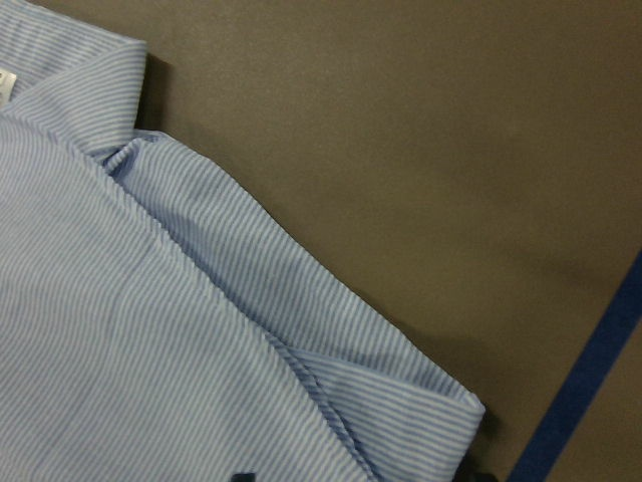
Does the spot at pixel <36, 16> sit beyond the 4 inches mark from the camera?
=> yes
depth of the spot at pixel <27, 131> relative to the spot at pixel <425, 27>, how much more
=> ~1.3 inches
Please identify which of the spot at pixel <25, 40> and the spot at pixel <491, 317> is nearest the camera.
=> the spot at pixel <491, 317>
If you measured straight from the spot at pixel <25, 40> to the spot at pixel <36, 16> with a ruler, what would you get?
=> ~0.5 inches
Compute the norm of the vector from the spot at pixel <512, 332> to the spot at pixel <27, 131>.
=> ~8.8 inches
